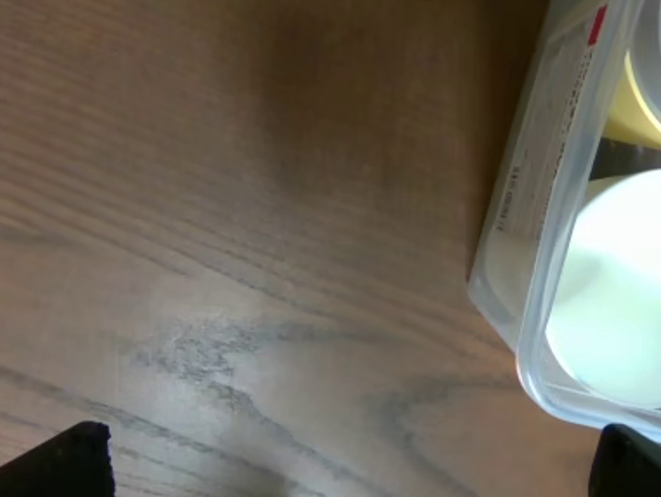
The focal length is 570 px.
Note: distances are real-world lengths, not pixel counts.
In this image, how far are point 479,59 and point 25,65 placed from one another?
0.628 feet

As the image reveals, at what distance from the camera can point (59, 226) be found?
0.804ft

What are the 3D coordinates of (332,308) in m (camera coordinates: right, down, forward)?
(0.001, 0.027, 0.256)

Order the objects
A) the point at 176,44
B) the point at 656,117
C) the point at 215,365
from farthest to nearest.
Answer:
the point at 215,365, the point at 176,44, the point at 656,117

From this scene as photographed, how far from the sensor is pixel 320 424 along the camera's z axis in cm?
26.4

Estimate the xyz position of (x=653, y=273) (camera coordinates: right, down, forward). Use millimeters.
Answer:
(116, 9, 199)

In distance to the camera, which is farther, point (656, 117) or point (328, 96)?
point (328, 96)

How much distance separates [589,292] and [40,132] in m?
0.234

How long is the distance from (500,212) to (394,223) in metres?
0.046

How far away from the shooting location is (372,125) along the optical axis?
24.6cm

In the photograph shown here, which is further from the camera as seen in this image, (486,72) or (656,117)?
(486,72)

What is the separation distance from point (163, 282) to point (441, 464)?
157 millimetres

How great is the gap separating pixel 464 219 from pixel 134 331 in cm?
15.6

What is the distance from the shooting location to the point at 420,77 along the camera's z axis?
0.800 feet

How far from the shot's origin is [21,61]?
0.235 meters

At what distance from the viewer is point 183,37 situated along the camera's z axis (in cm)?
23.7

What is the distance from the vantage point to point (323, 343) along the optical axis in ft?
0.847

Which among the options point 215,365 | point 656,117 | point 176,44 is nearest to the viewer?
point 656,117

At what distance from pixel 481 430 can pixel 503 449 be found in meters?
0.016

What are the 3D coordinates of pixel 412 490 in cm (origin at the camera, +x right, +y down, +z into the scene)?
(4.0, 11.7, 27.1)

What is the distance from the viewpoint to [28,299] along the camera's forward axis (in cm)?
24.9

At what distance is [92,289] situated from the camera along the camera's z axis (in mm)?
250
